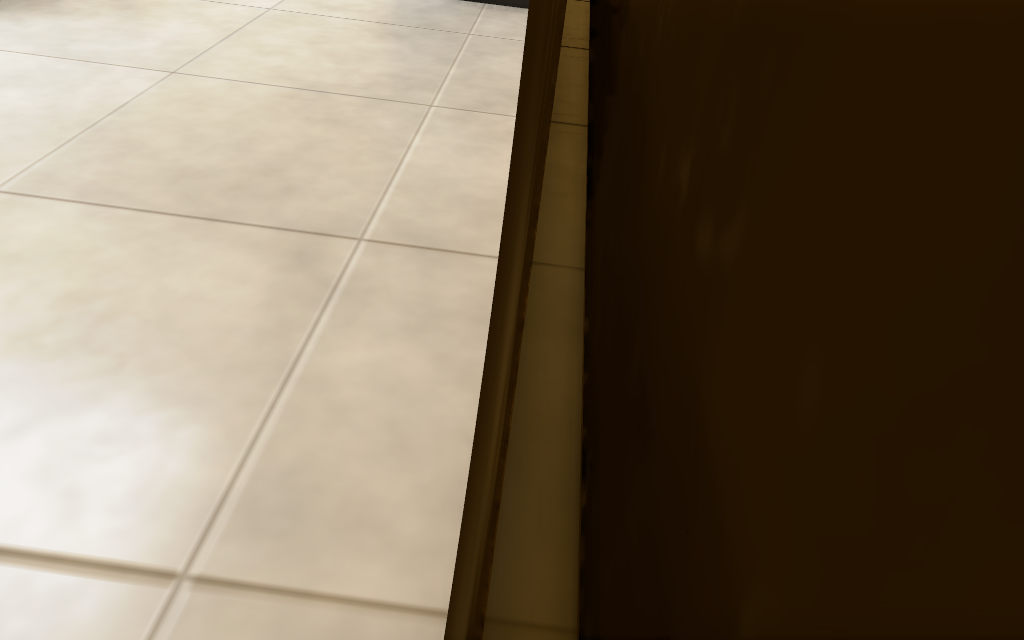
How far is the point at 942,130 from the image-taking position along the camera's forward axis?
0.14 m

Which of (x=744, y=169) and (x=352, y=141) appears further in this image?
(x=352, y=141)

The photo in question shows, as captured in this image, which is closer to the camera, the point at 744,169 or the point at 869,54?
the point at 869,54

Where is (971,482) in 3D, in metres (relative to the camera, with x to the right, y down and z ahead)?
(0.078, 0.028, 0.117)

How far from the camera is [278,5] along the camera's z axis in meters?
1.93

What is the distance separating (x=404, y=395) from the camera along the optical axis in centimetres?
76.5

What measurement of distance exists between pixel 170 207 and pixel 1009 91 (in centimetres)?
109.4

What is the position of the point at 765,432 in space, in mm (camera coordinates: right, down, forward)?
(79, 35, 215)

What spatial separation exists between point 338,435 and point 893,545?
63.1 centimetres

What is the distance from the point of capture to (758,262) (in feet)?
0.80

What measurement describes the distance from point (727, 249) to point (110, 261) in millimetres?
880

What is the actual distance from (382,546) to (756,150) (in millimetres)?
487

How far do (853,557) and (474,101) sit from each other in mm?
1445

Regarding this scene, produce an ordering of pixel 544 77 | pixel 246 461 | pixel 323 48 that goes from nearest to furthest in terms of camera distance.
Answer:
pixel 544 77 < pixel 246 461 < pixel 323 48

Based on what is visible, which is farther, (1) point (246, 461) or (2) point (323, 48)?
(2) point (323, 48)

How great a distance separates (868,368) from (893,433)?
19 millimetres

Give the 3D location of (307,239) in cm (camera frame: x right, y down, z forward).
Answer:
(-29.5, -11.6, 99.6)

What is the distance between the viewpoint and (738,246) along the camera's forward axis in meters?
0.27

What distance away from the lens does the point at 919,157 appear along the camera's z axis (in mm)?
147

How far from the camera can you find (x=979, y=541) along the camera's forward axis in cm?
11.3

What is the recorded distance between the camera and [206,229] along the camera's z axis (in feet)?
3.25

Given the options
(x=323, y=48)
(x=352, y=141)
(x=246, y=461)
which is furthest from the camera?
(x=323, y=48)

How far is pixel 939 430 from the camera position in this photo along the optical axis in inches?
5.04
